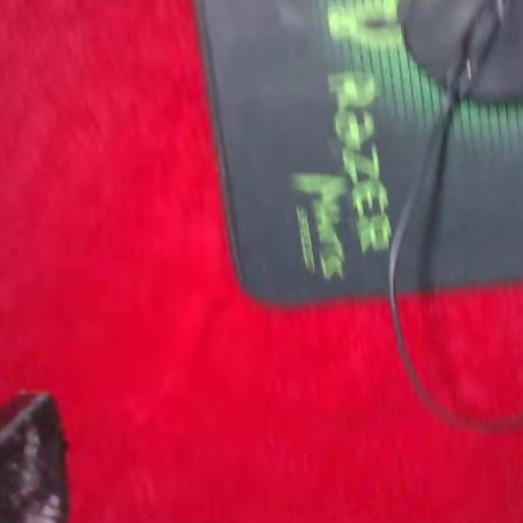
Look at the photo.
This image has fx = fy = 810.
- Where is the mouse left-right relative to the gripper fingers, and how far in millimeters? A rough figure will do. Count right as positive.
= +52
- What's the forward offset of the mouse from the fingertips along the tool axis in millimeters? A rough figure will do.
= 207
